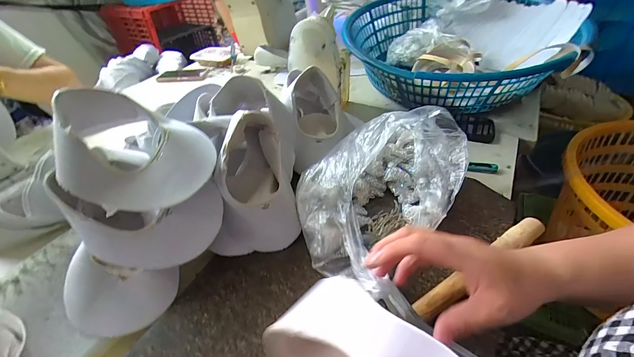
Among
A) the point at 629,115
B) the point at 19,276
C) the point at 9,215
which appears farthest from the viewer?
the point at 629,115

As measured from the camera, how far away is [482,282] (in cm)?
24.2

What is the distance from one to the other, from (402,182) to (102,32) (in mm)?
1938

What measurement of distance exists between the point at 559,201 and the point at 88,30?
2203 mm

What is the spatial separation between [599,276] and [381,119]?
0.294 meters

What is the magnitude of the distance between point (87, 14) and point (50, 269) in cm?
172.2

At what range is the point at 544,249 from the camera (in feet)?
0.946

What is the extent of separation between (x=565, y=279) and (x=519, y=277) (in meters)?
0.047

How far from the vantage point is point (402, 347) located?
0.556 feet

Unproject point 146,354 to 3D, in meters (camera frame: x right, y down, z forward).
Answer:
(-0.183, 0.189, 0.321)

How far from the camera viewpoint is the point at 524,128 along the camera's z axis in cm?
61.4

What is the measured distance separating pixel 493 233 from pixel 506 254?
0.160 metres

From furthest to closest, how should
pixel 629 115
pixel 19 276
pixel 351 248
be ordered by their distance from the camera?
pixel 629 115 > pixel 19 276 > pixel 351 248

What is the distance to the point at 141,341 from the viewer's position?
32.9 centimetres

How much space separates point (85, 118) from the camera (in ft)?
1.152

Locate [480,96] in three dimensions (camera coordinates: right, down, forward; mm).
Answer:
(327, -164, 598)

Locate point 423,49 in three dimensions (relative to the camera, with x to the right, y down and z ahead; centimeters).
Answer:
(27.8, -33.5, 77.9)

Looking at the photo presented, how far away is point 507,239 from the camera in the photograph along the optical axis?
1.246ft

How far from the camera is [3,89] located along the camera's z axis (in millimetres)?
623

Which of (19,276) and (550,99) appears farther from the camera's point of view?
(550,99)

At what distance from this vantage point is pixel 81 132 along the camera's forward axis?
1.180 feet

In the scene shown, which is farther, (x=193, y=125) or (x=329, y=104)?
(x=329, y=104)

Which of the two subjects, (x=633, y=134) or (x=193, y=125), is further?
(x=633, y=134)
